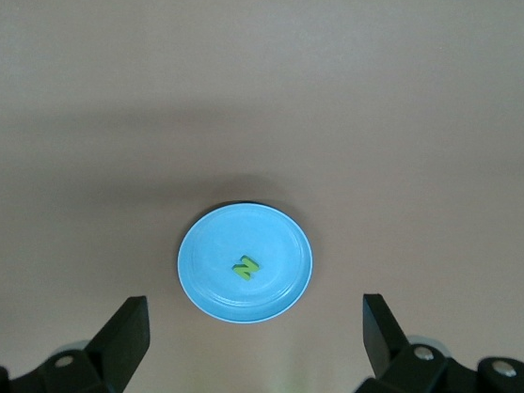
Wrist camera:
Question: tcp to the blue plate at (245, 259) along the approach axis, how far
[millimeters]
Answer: about 373 mm

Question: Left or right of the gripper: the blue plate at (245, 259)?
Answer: left

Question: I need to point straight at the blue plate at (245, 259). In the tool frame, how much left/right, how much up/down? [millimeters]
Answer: 38 mm to the left, 120 mm down

